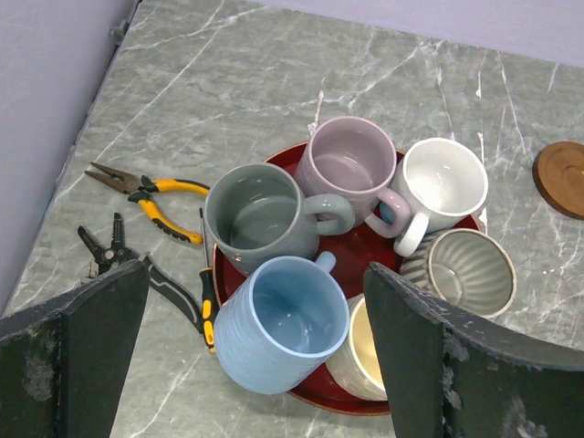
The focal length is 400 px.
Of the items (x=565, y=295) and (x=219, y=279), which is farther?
(x=565, y=295)

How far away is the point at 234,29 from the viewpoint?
22.10 inches

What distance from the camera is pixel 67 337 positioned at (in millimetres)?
87

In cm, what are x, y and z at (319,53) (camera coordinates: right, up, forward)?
(3.9, 23.6, 56.4)

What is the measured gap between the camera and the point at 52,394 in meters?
0.082

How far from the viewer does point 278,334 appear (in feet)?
1.315

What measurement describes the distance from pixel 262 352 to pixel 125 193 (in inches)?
10.13

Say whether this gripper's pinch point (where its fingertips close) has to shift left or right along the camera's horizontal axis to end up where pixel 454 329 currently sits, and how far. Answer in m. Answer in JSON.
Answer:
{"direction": "right", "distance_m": 0.048}

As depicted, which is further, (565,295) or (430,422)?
(565,295)

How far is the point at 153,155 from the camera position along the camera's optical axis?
468 millimetres

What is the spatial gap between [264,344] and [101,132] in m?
0.341

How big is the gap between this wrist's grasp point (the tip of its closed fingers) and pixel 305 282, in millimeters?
226

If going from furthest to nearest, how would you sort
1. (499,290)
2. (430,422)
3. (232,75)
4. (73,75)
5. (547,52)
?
(547,52) → (232,75) → (73,75) → (499,290) → (430,422)

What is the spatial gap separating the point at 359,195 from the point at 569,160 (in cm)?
34.0

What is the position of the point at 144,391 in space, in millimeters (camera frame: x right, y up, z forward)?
(-142, -167, 369)

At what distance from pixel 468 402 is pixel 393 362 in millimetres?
43

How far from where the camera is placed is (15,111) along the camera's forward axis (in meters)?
0.371

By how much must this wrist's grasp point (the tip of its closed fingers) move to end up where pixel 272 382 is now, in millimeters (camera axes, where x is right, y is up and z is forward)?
(-2, -118, 177)

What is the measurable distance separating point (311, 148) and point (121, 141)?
0.240 meters

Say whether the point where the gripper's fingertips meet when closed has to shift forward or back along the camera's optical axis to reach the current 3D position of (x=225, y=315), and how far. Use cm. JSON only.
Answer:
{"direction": "forward", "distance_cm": 18.9}

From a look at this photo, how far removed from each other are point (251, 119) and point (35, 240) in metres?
0.293

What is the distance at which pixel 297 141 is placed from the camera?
501mm

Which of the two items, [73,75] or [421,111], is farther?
[421,111]

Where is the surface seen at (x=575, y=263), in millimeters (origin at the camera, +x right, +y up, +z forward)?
(338, -53, 485)

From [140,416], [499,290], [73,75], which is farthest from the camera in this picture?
[73,75]

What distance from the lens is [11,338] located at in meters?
0.072

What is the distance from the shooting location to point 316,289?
36.8 centimetres
